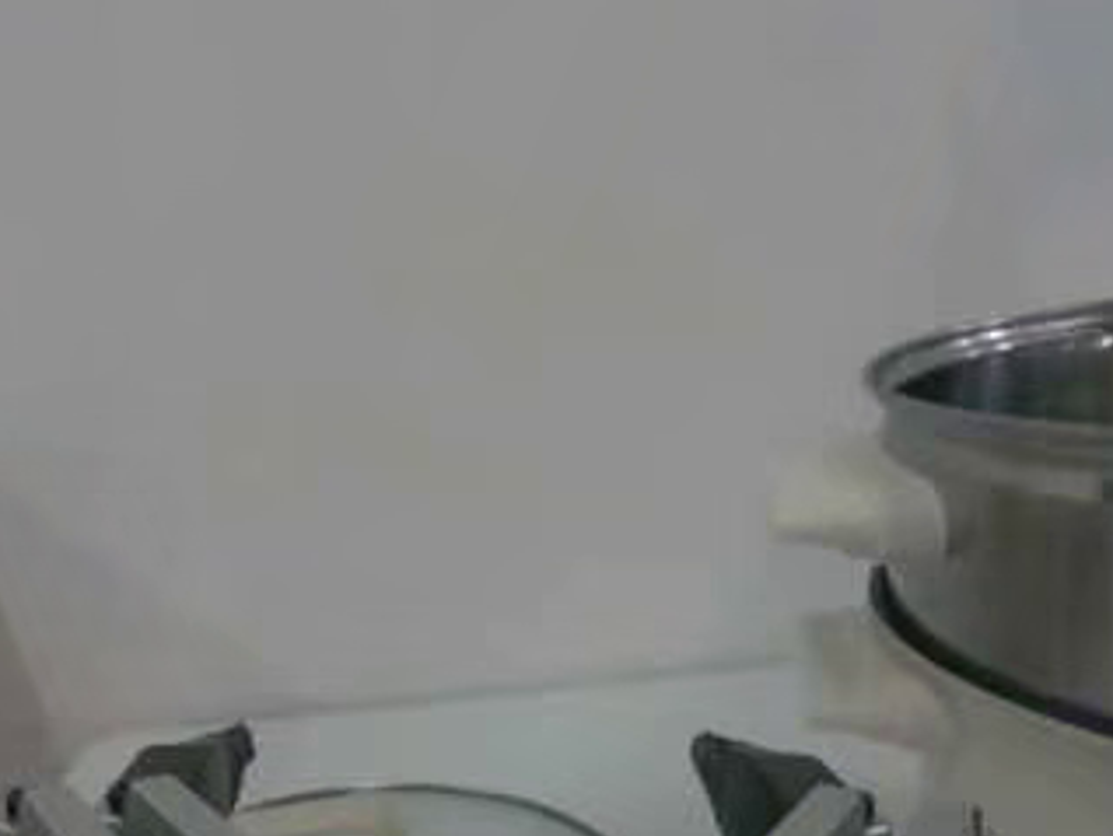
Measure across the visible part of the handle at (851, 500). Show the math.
True size ≈ 4.4 cm
Opposite edges: (778, 500), (939, 500)
Size in the image = 939 − 778 = 161 px
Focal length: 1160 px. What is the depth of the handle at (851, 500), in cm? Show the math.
Distance from the camera = focal length × true size / size in the image = 1160 × 4.4 / 161 = 31.7 cm
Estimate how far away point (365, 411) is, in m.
0.682
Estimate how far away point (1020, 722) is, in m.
0.297
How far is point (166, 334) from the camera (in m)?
0.682
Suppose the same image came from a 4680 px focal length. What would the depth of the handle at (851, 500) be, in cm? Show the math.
Distance from the camera = focal length × true size / size in the image = 4680 × 4.4 / 161 = 127.9 cm
